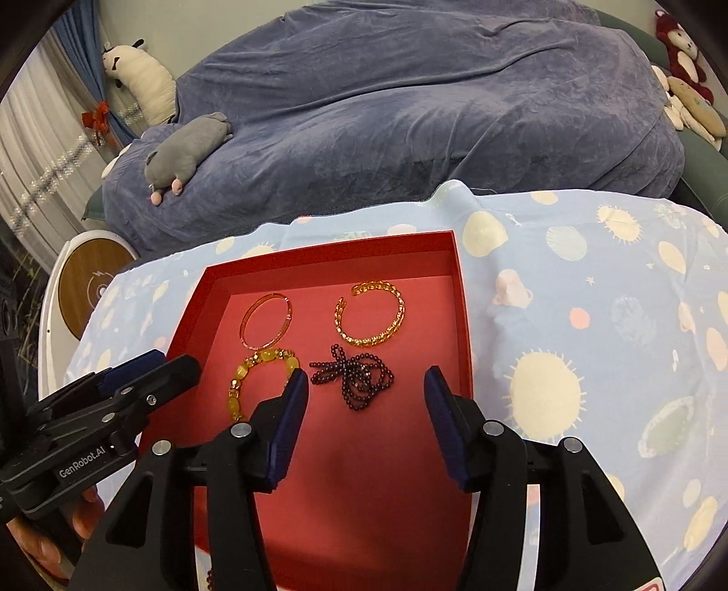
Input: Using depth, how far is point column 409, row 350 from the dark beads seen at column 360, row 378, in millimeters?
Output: 41 mm
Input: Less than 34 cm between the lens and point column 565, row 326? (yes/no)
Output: yes
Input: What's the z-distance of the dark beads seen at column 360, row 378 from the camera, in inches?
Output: 7.7 in
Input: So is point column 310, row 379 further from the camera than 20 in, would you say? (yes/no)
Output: no
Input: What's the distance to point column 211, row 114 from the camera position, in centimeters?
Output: 87.9 cm
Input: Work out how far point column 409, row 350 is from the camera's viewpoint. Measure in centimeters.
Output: 20.3 cm
